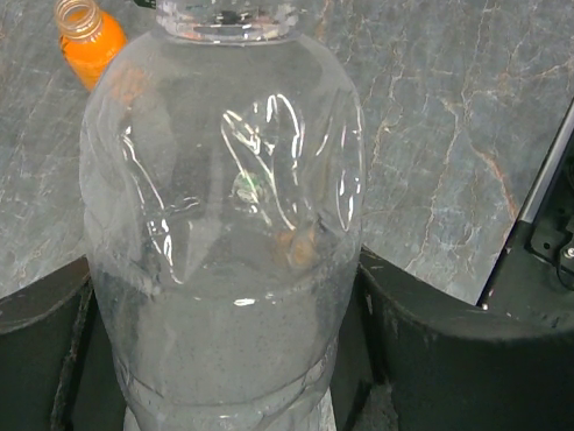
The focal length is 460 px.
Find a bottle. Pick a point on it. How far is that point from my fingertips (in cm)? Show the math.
Where the fingertips would meet: pixel (232, 228), depth ≈ 14.9 cm
Bottle: pixel (92, 36), depth ≈ 42.3 cm
Forward = object depth − fingertip depth = 42.3 − 14.9 = 27.4 cm
Right of the fingertips ≈ -13.3 cm
Down from the fingertips ≈ -14.4 cm
Straight-line distance = √(forward² + right² + down²) = √(27.4² + (-13.3)² + (-14.4)²) = 33.7 cm
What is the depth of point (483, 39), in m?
0.512
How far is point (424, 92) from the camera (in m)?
0.493
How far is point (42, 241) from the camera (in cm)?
45.6
